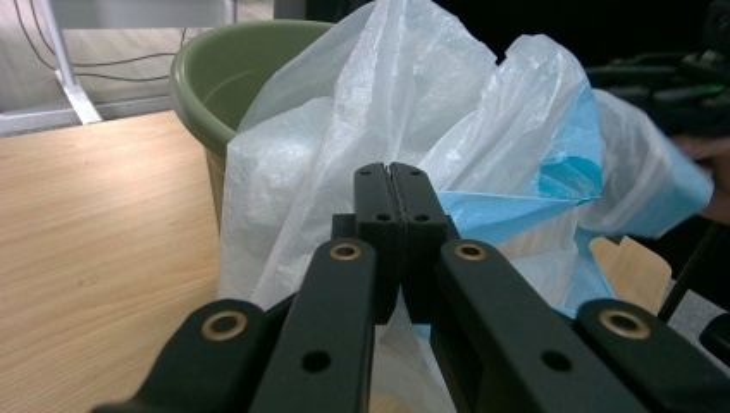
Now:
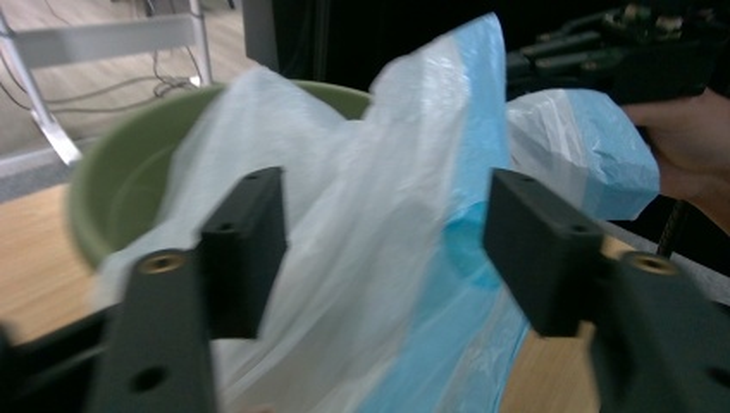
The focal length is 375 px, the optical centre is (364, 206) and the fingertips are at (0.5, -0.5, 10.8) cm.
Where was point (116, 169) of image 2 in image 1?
[203, 80]
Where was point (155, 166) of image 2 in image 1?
[226, 84]
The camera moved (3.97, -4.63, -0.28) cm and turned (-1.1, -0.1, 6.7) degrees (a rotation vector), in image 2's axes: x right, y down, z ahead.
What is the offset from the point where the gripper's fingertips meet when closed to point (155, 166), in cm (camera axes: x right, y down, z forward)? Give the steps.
Match in image 1: (226, 84)
Lens distortion: small
Corrected for the turn = (226, 84) rotated by (1.1, 0.1, -6.7) degrees = (212, 93)
Parallax in y = 93 − 166 = -73 px
Pixels from centre = 93 − 206 = -113 px
Depth = (focal length × move down − pixels from centre × move ahead) / parallax = (375 × (-4.63) − (-113) × (-0.28)) / (-73) = (-1736.25 − 31.64) / (-73) = -1767.89 / (-73) = 24.2 cm
Right of the camera = (x − centre x) × depth / focal length = (155 − 364) × 24.2 / 375 = -13.5 cm
Down from the camera = (y − centre y) × depth / focal length = (166 − 206) × 24.2 / 375 = -2.6 cm
Offset = (right, down, depth) − fingertips = (-13.5, -2.6, 24.2) − (0.5, -0.5, 10.8) = (-14.0, -2.1, 13.4) cm
Between the fingers? no
